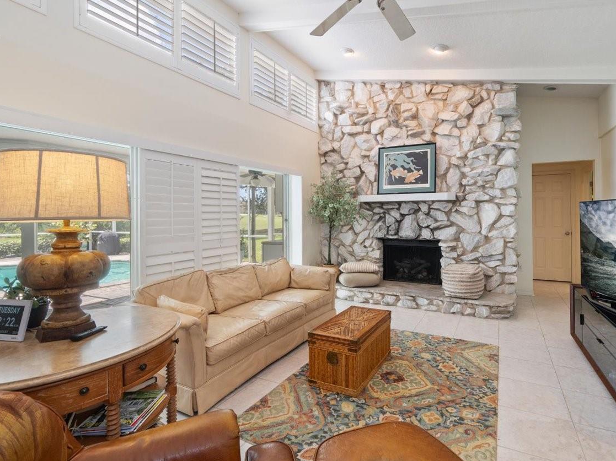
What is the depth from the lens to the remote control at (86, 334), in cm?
143.6
